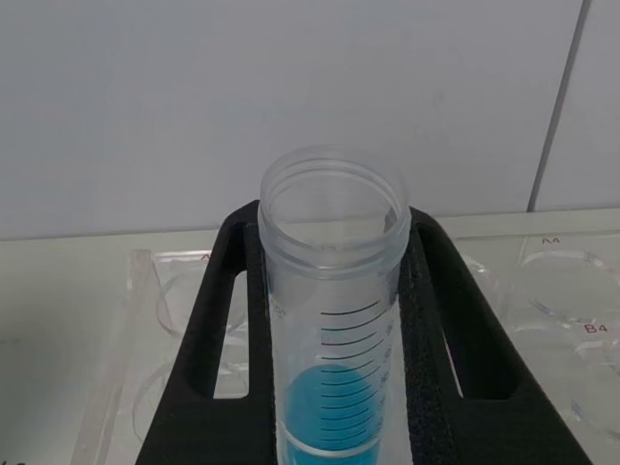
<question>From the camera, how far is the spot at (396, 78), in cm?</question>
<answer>Its depth is about 26 cm.</answer>
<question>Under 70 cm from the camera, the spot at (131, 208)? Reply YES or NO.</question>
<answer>YES</answer>
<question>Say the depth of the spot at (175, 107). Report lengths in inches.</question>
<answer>Depth: 10 in.</answer>
